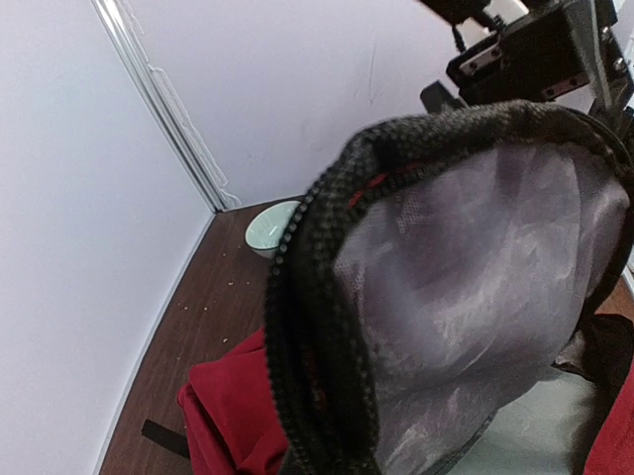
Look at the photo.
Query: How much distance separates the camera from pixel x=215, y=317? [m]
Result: Somewhere near 0.489 m.
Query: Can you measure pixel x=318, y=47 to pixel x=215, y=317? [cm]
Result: They're about 48.3 cm apart.
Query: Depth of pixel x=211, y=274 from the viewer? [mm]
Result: 571 mm from the camera.
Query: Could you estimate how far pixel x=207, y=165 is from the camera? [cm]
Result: Around 70.8 cm.
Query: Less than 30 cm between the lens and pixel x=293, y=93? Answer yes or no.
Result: no
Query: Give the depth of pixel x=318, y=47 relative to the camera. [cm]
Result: Looks like 50.8 cm.
